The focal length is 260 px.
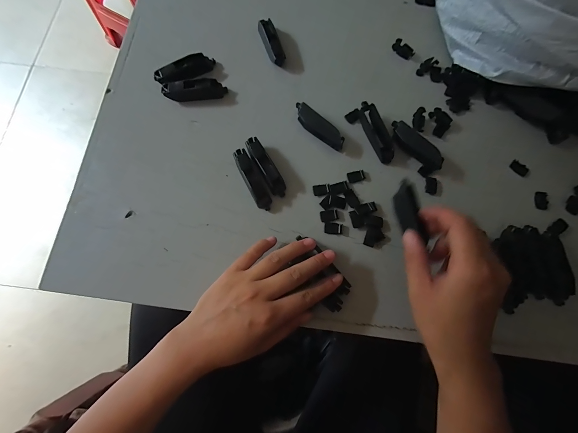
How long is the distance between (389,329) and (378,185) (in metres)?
0.157

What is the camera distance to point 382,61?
1.101ft

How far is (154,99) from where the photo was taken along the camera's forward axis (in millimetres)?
306

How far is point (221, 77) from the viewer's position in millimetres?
326

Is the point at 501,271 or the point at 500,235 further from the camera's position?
the point at 500,235

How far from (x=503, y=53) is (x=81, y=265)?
0.522 metres

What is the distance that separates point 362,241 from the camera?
0.283 meters

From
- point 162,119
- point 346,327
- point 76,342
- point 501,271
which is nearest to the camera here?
point 501,271

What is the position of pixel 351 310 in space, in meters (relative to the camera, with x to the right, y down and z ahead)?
(0.066, 0.100, 0.271)

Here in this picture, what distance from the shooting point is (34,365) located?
0.777m

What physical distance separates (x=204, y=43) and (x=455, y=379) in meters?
0.438

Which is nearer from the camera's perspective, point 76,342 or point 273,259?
point 273,259

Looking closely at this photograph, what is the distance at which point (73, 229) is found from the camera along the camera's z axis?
0.281m

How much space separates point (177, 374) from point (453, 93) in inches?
17.19

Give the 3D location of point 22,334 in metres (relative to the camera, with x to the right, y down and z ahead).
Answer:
(-0.816, 0.360, 0.781)

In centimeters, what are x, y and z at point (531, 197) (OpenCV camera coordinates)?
(28.3, -2.2, 29.8)

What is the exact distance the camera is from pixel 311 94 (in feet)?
1.065

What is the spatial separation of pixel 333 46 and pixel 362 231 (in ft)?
0.821

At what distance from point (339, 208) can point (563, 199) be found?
26.0 cm

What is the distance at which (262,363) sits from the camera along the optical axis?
1.442ft

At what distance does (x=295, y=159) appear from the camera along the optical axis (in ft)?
0.994

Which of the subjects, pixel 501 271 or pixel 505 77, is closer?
pixel 501 271

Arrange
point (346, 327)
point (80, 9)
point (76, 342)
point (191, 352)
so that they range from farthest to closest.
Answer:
point (80, 9) → point (76, 342) → point (346, 327) → point (191, 352)
